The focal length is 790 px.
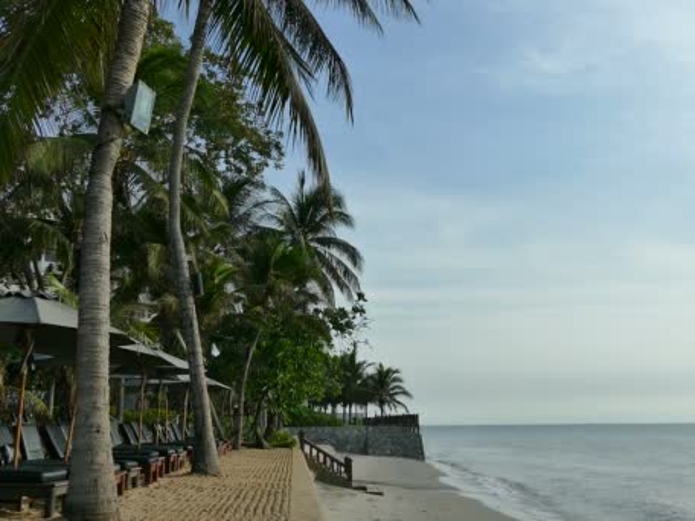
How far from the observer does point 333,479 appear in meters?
22.5

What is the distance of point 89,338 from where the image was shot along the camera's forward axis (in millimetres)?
6207

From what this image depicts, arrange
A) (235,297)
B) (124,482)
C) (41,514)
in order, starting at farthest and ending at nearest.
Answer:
(235,297)
(124,482)
(41,514)

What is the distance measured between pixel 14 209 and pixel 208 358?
38.2 ft

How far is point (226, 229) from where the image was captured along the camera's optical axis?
24627 millimetres

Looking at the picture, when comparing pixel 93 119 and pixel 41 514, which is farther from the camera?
pixel 93 119

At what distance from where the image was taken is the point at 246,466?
1491cm

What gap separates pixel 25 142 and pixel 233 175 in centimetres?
1571

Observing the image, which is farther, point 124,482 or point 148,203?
point 148,203

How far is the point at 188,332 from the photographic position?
12192 mm

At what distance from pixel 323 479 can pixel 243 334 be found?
568cm

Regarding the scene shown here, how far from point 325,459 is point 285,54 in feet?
56.9

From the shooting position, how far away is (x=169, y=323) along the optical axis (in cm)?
2312

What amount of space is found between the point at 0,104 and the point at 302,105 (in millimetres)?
3615

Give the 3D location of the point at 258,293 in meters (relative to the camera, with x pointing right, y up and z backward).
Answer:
(-2.66, -0.98, -23.53)

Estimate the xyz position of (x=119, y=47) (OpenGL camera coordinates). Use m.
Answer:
(-2.03, 1.89, -7.02)

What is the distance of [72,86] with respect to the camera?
8.84 meters

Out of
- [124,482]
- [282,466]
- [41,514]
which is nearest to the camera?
[41,514]

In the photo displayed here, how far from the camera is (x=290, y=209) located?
3083cm

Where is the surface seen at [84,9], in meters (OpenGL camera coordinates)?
(-2.43, 2.32, -7.29)

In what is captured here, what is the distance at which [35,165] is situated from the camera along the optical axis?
15289mm

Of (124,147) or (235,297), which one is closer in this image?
(124,147)

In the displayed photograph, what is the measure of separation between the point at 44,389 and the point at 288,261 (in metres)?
7.79
